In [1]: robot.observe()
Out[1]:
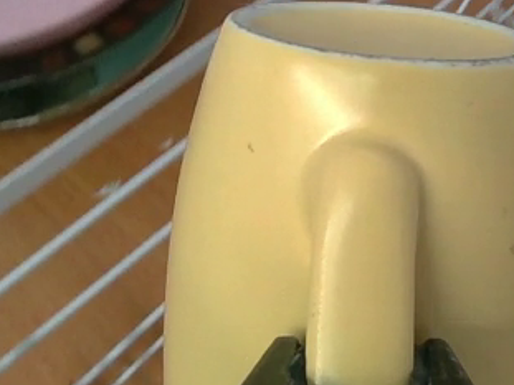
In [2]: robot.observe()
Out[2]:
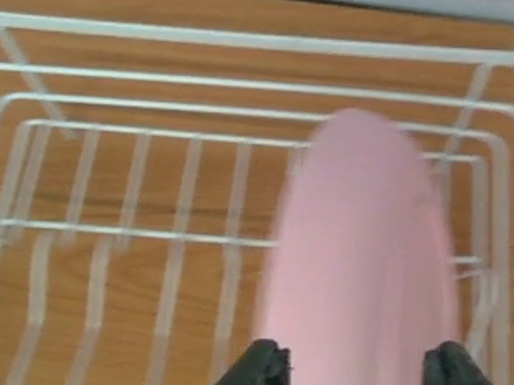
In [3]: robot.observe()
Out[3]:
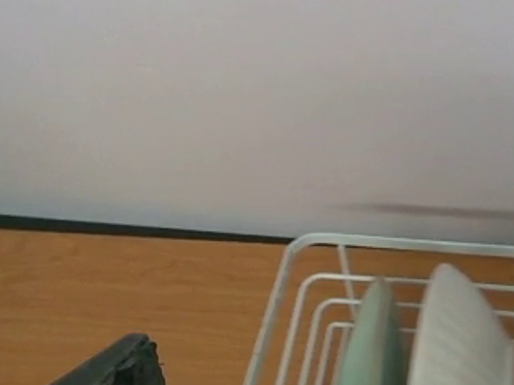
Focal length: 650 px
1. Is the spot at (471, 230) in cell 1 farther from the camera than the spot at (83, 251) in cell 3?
No
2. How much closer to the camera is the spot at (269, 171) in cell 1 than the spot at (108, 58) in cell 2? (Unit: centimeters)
34.5 cm
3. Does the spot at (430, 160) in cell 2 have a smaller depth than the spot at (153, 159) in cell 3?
Yes
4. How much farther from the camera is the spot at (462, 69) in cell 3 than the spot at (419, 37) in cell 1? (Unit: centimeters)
28.9 cm
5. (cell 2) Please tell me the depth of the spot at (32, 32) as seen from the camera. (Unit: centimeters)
45.4 cm
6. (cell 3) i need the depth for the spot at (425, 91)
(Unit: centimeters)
43.8 cm
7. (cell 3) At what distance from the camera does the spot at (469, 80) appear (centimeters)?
41.9 cm
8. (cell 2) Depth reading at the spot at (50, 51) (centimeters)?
44.8 cm
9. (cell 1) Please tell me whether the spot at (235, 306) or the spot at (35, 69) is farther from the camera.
The spot at (35, 69)
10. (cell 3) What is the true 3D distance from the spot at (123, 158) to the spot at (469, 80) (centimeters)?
31.9 cm
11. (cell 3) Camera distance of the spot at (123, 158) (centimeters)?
59.7 cm
